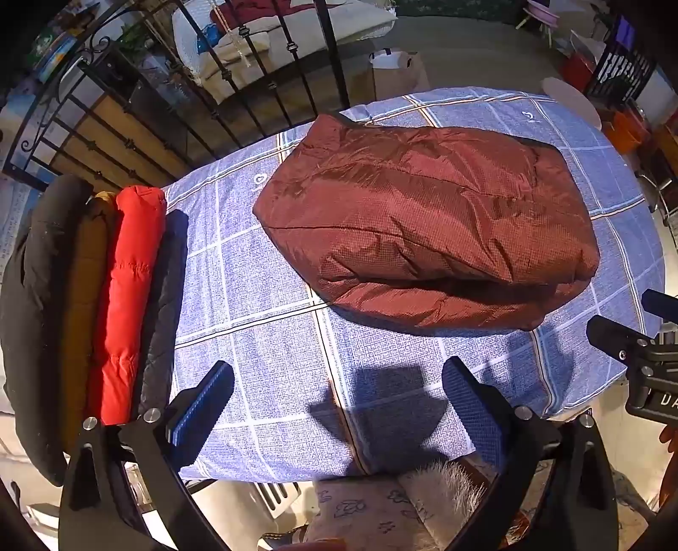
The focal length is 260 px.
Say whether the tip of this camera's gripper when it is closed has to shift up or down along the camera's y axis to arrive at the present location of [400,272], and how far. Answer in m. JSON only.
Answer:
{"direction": "up", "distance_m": 0.045}

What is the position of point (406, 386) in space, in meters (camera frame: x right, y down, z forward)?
(0.087, 0.129, 0.302)

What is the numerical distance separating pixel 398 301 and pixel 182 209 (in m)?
0.451

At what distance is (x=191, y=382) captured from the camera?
35.9 cm

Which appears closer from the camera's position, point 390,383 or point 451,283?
point 451,283

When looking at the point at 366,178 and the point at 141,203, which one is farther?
the point at 141,203

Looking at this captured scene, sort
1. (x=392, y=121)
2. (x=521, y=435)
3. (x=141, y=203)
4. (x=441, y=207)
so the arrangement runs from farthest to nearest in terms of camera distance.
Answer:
(x=392, y=121) → (x=141, y=203) → (x=441, y=207) → (x=521, y=435)

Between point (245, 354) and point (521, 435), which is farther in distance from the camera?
point (245, 354)

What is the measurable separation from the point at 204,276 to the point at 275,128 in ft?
3.028

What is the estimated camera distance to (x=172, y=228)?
0.430 m

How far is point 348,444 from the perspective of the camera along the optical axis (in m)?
0.298

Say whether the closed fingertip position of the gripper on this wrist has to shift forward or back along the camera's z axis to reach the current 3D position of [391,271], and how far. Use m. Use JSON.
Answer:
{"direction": "forward", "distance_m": 0.093}

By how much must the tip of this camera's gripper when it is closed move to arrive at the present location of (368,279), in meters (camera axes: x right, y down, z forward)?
(0.030, -0.040, 0.118)

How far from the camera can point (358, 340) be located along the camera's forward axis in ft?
1.073

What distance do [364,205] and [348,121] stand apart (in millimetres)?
258

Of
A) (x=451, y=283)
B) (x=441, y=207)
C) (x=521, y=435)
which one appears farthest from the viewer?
(x=451, y=283)

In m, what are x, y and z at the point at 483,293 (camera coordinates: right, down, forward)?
(0.144, 0.009, 0.227)

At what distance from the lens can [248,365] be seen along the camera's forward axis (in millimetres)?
349

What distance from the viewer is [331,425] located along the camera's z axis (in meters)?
0.308

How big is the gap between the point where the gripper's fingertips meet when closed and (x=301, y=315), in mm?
223

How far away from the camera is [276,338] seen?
0.349m

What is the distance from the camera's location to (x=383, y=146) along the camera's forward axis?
253 millimetres

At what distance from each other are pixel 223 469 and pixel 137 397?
18.3 centimetres

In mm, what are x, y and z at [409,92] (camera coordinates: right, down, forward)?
(296, -782, 818)

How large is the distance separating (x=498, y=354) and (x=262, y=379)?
0.324m

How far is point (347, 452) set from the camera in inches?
11.61

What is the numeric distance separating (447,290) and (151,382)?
445 millimetres
